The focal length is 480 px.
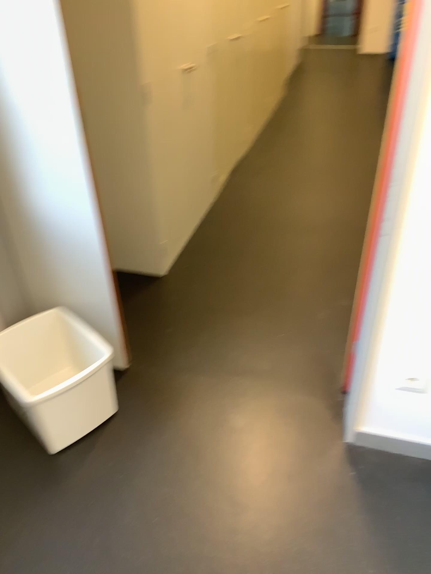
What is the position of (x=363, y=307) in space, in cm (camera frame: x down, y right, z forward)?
(8, 45, 143)

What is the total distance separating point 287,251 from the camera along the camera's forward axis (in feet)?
9.25

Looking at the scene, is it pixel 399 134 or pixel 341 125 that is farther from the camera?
pixel 341 125

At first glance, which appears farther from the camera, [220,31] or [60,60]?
[220,31]

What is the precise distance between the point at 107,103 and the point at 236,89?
6.24 ft

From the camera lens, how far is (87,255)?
68.3 inches

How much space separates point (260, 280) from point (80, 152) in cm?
130

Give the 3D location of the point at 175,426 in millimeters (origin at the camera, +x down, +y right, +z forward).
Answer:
(550, -149, 1805)

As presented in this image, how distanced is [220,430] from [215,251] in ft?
4.25

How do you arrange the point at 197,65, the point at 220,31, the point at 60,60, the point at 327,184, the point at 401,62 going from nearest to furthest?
the point at 401,62, the point at 60,60, the point at 197,65, the point at 220,31, the point at 327,184

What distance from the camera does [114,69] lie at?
6.72 ft

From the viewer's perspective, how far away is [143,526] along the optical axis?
1.49 m

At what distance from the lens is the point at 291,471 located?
163cm

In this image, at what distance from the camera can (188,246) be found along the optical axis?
9.55 feet

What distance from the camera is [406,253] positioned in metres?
1.27

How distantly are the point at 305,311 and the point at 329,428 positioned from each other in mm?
699

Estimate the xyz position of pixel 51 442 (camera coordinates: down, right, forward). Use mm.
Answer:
(560, -566, 1658)

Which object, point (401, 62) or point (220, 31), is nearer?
point (401, 62)

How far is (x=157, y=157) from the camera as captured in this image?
2389 mm

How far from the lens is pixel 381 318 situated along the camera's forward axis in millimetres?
1388

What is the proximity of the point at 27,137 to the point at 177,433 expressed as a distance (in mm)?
1156

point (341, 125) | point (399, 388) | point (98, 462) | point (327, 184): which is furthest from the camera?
point (341, 125)

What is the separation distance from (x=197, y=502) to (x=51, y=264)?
3.28 feet
